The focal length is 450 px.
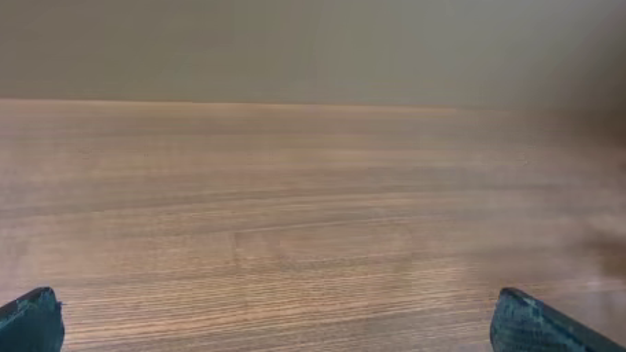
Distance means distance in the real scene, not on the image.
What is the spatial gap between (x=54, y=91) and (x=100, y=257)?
313mm

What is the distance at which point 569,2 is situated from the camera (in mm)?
688

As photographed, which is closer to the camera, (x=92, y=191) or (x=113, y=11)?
(x=92, y=191)

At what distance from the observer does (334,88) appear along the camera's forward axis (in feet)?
2.14

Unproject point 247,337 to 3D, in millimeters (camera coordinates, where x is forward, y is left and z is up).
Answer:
(298, 44, -107)

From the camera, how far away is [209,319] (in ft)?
1.00

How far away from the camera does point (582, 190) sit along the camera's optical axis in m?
0.56

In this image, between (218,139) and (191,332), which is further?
(218,139)

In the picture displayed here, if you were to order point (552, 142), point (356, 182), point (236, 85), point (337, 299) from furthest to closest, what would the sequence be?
point (552, 142) → point (236, 85) → point (356, 182) → point (337, 299)

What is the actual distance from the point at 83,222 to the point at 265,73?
13.02 inches

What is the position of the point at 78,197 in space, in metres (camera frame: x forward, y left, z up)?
(0.388, 0.211, -0.019)

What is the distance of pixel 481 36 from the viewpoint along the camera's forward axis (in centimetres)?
67.7

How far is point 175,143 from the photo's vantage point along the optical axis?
1.624 feet

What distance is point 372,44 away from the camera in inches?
24.89

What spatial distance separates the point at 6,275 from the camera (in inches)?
11.89

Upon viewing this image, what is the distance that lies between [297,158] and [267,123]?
92 mm

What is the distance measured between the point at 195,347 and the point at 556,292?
0.30m

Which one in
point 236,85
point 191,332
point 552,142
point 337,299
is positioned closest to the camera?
point 191,332

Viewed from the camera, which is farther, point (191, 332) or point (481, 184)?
point (481, 184)

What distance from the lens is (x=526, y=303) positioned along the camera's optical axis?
0.09 metres

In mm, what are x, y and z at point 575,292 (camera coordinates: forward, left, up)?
(397, -222, -98)

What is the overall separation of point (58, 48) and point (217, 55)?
0.636 feet

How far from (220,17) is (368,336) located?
41.7cm
